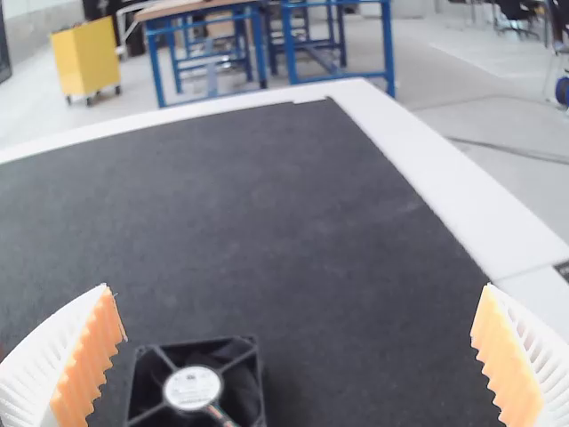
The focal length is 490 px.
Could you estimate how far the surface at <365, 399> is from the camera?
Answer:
31.9 cm
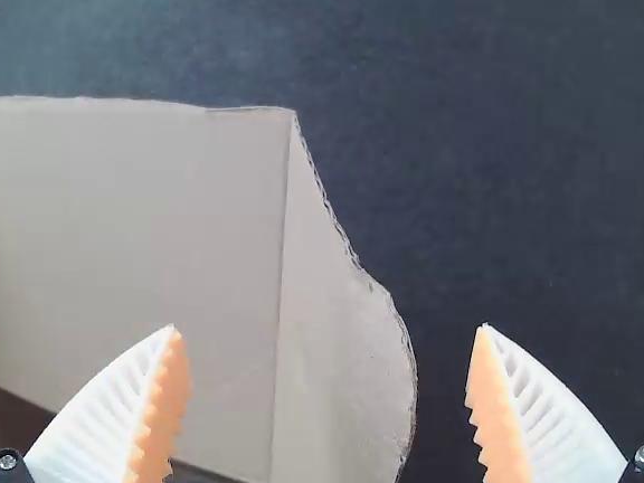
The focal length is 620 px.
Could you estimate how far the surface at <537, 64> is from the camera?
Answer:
39.8 cm
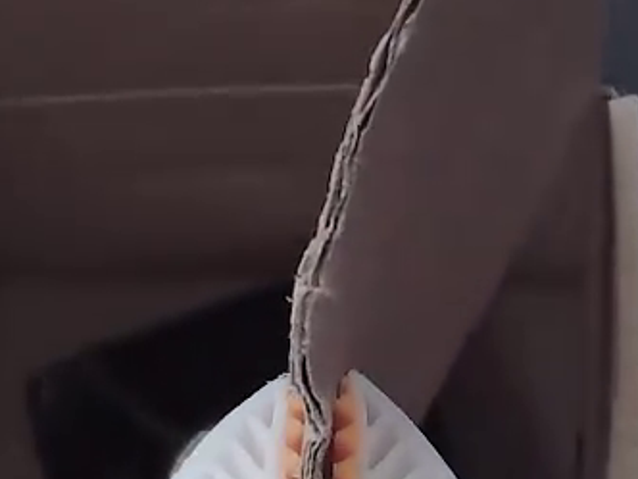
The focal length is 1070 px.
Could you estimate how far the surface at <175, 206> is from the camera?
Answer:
25.5 cm
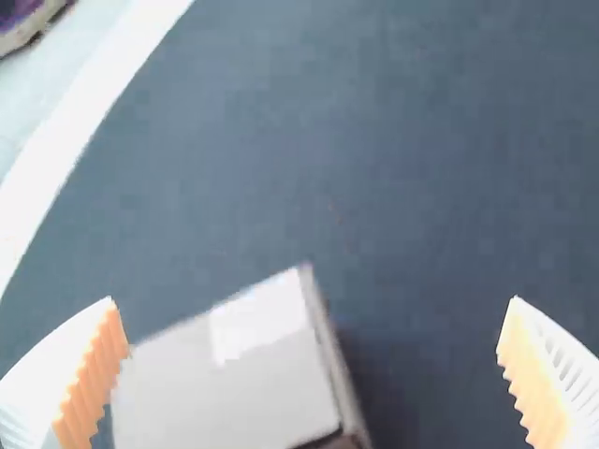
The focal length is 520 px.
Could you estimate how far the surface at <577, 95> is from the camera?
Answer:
53.1 cm
